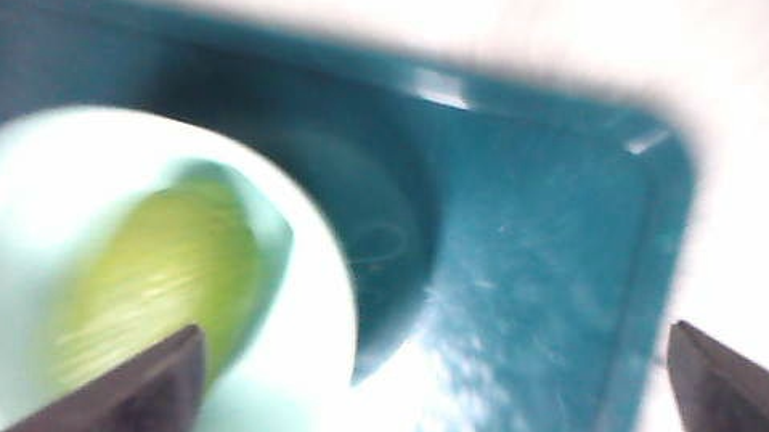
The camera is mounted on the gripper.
What is the fingertip distance to the dark teal tray at pixel (x=508, y=216)?
Answer: 11.1cm
